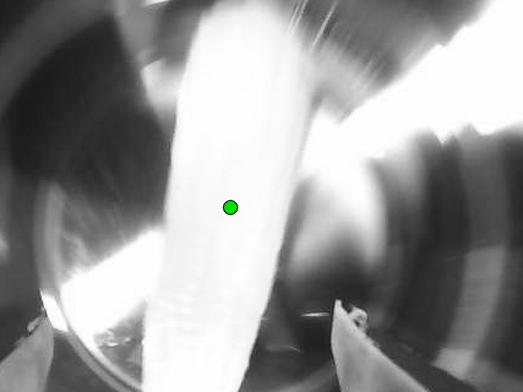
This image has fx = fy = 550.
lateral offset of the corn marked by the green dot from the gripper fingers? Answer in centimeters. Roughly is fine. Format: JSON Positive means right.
{"right_cm": 1}
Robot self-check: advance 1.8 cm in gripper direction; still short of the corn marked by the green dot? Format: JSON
{"estimate": true}
